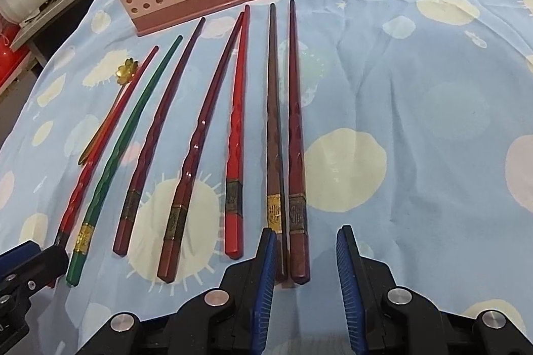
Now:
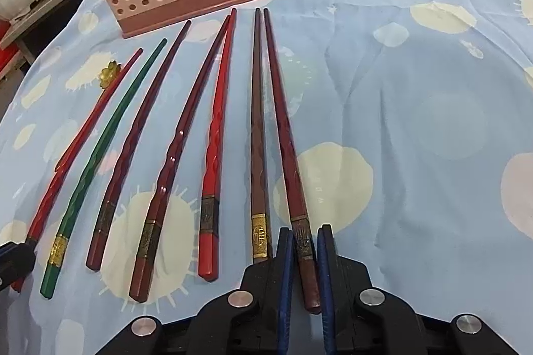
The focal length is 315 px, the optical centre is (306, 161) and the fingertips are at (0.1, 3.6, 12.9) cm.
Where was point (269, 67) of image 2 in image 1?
[285, 60]
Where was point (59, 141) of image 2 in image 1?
[79, 136]
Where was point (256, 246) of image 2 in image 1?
[272, 223]
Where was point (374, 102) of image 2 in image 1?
[384, 91]
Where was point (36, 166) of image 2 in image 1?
[57, 160]
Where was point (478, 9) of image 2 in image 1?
[481, 1]
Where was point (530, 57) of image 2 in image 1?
[532, 46]
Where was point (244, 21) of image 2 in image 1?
[257, 17]
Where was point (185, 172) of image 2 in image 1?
[208, 158]
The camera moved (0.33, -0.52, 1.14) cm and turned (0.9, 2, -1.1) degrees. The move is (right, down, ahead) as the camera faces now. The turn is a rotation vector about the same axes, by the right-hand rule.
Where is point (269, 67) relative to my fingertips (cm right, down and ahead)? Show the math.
In image 1: (285, 60)
Lens distortion: small
Without the rotation = (285, 60) rotated by (-0.9, -2, 1.1) degrees = (276, 65)
Disparity in x = 276 − 269 = 7 px, too small to triangulate
Depth by eye ≈ 20.0 cm
Right of the camera ≈ -2.5 cm
Down from the camera ≈ -6.2 cm
From the fingertips = (right, down, depth) − fingertips = (-2.5, -6.2, 20.0) − (0.1, 3.6, 12.9) = (-2.6, -9.8, 7.1) cm
If I closed now, would that point be between the fingertips? no
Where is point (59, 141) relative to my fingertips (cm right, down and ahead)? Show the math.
In image 1: (79, 136)
Lens distortion: too large to triangulate
Depth by eye ≈ 20.4 cm
Right of the camera ≈ -20.8 cm
Down from the camera ≈ -1.6 cm
From the fingertips = (right, down, depth) − fingertips = (-20.8, -1.6, 20.4) − (0.1, 3.6, 12.9) = (-20.9, -5.2, 7.5) cm
If I closed now, would that point be between the fingertips? no
